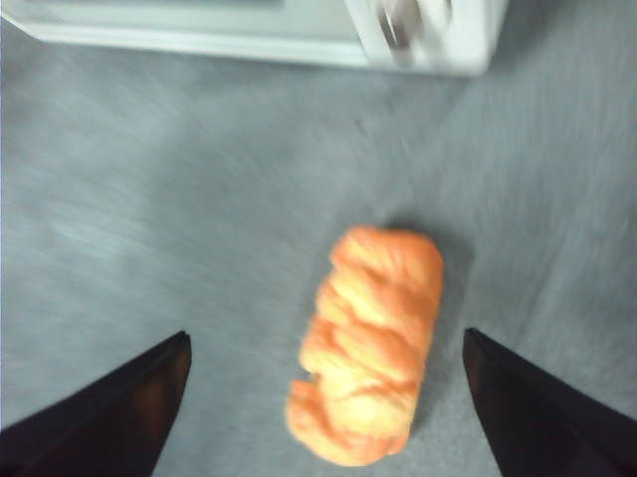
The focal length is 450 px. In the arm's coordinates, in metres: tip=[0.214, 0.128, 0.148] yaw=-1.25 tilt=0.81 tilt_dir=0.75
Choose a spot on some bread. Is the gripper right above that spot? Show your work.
Bread: pixel (371, 343)
Spot straight below the gripper: (401, 365)
Offset right in the picture ≈ -0.012 m
Offset up in the picture ≈ 0.009 m
Picture right, in the arm's axes = (cos(yaw), sin(yaw)) = (cos(-1.25), sin(-1.25)) = (0.315, -0.949)
Picture up, in the arm's axes = (-sin(yaw), cos(yaw)) = (0.949, 0.315)
Move = offset right × picture right + offset up × picture up = -0.012 × (0.315, -0.949) + 0.009 × (0.949, 0.315) = (0.005, 0.014) m
Goal = tip + move = (0.214, 0.128) + (0.005, 0.014) = (0.219, 0.142) m
Distance to move = √(0.005² + 0.014²) = 0.015 m
Lined up (within 0.02 m)? 0.015 < 0.02, so yes
